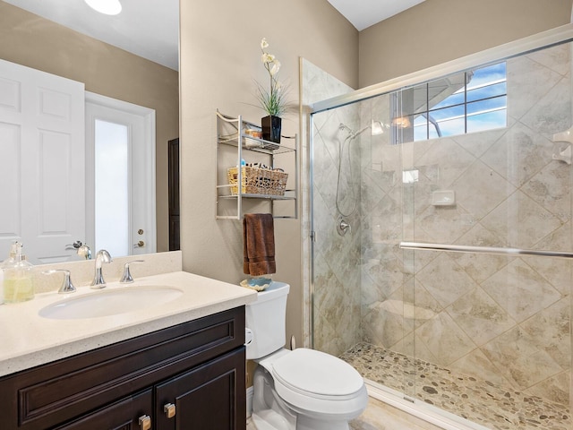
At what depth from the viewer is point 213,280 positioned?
4.34ft

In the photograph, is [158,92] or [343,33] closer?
[158,92]

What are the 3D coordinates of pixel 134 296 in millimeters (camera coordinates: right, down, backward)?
(-582, 311, -1188)

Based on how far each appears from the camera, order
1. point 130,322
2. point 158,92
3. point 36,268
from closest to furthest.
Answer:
point 130,322 < point 36,268 < point 158,92

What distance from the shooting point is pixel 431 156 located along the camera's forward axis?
2.12 metres

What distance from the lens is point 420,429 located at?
65.6 inches

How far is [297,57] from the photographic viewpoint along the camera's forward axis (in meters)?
2.18

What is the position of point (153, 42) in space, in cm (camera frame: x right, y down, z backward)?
(-61, -79, -143)

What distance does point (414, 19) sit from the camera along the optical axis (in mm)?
2510

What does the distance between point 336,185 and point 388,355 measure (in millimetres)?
1338

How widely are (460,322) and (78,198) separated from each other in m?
2.39

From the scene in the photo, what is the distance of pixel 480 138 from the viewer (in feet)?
6.63

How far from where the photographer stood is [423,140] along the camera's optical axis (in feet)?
7.06

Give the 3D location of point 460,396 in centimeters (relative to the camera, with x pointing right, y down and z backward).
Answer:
(108, 113, -193)

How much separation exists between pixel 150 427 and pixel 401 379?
5.56ft

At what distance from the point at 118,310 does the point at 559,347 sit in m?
2.43

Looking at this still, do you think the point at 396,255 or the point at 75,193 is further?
the point at 396,255

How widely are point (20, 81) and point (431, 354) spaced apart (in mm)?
2725

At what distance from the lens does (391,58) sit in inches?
104

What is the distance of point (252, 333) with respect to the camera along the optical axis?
5.01 feet

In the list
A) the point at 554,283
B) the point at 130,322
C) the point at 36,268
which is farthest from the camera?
the point at 554,283

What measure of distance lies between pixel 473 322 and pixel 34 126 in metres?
2.62

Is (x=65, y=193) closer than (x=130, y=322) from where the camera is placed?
No
